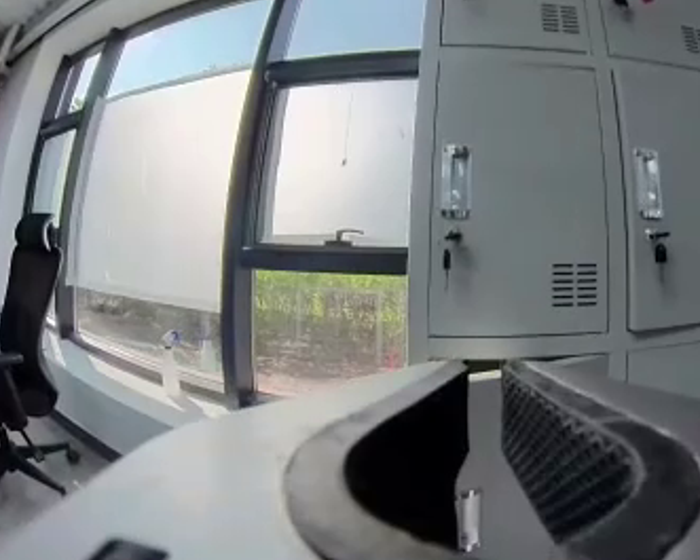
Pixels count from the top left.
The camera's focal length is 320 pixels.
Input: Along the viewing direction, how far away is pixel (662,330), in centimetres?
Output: 32.2 cm
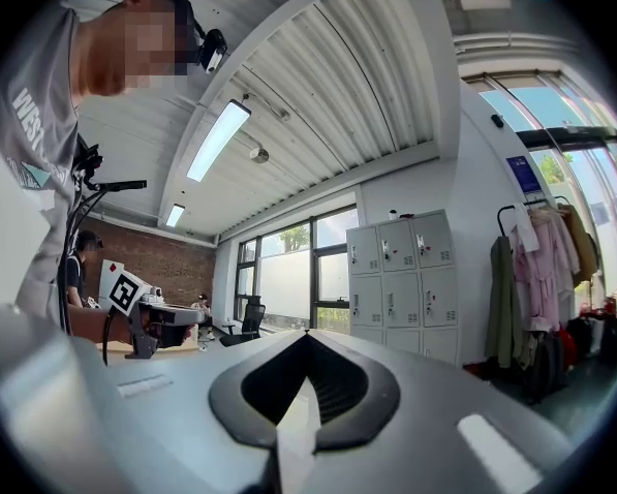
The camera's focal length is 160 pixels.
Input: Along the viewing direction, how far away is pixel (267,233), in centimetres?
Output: 373.3 cm
